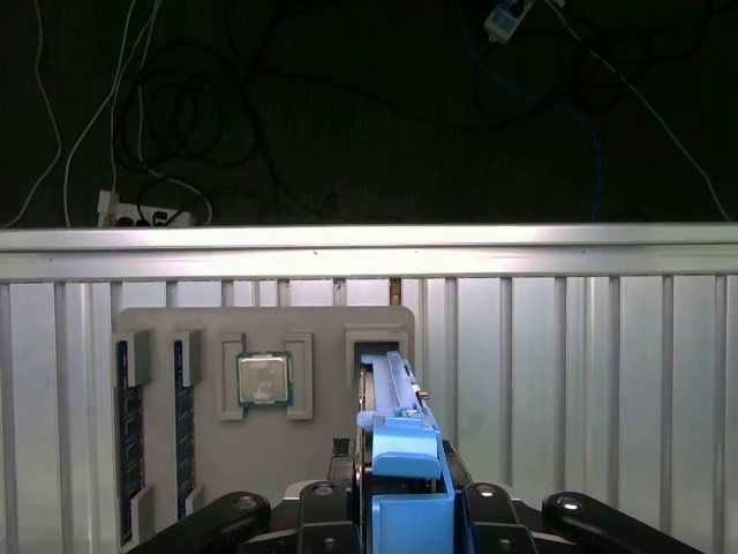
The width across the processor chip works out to 4 centimeters.
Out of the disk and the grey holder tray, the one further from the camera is the grey holder tray.
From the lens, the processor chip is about 31 centimeters away.
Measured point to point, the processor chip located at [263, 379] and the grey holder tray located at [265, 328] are 3 centimeters apart.
